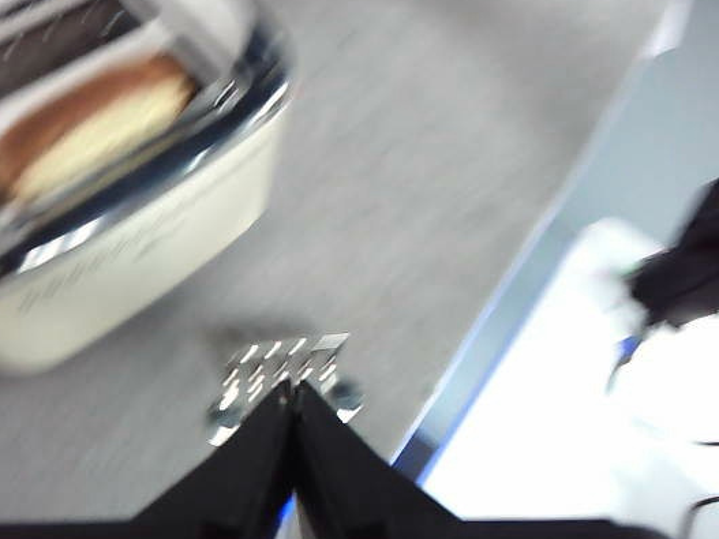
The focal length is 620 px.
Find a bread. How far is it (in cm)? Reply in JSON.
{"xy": [123, 107], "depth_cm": 32.0}
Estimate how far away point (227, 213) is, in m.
0.425
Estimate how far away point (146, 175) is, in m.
0.321
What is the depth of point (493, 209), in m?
0.565
